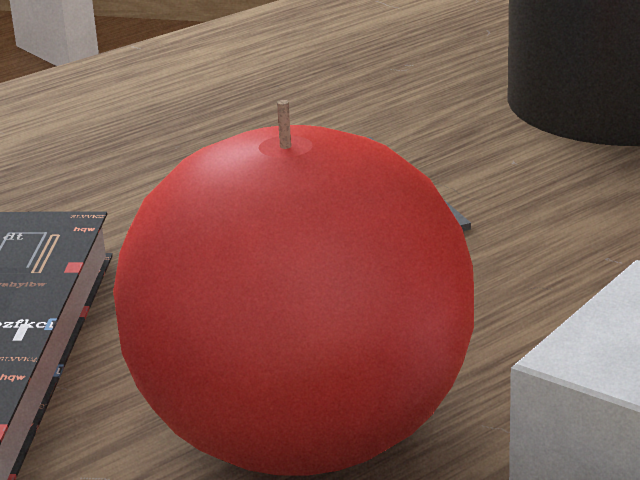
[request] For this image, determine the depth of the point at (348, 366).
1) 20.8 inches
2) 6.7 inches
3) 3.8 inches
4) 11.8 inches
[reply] 4)
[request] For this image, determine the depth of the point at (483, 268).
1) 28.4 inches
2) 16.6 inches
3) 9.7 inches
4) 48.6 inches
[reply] 2)
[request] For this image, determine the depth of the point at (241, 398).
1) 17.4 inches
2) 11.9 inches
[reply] 2)
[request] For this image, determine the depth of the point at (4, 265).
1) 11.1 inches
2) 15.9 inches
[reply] 2)
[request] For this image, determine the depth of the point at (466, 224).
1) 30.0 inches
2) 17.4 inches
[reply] 2)
